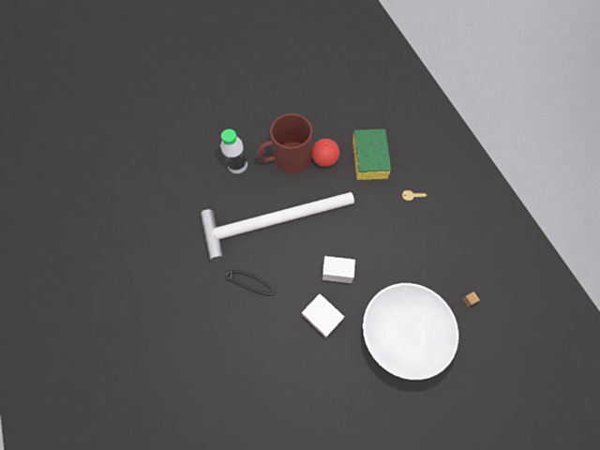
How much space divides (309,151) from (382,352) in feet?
1.45

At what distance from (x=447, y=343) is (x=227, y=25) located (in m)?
0.98

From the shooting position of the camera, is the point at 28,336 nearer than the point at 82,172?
Yes

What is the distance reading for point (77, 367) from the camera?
769 mm

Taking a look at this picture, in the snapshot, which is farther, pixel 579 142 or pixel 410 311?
pixel 579 142

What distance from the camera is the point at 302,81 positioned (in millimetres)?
1036

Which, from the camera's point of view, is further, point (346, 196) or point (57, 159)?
point (57, 159)

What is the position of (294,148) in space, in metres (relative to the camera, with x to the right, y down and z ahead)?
(-0.011, -0.158, 0.835)

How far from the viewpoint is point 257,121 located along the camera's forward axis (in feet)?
3.24

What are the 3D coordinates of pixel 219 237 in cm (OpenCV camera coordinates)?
(-17.0, 2.7, 85.2)

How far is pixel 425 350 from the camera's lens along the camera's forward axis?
0.76 meters

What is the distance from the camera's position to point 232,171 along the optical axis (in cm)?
92.6

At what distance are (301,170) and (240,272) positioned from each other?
0.27m

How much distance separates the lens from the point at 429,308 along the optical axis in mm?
777

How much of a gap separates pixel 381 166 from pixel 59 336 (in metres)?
0.74

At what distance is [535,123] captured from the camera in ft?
6.69

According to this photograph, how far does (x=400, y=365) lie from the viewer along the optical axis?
2.440 feet
